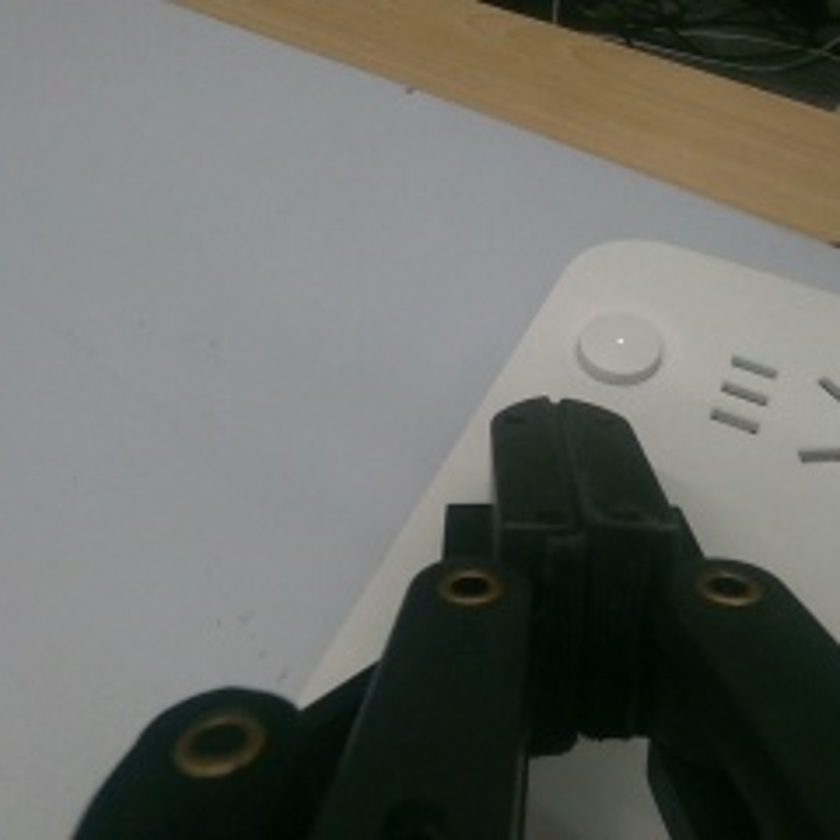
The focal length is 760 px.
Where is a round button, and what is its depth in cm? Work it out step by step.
Position in the image: (621, 344)
Opposite edges: (579, 348), (659, 348)
Span in pixels = 659 − 579 = 80 px
Actual span ≈ 1.4 cm
Distance from the camera = focal length × actual span / span in pixels = 760 × 1.4 / 80 = 13.3 cm
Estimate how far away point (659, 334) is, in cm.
13.4
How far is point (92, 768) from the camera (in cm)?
12.1
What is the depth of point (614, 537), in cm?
7.2
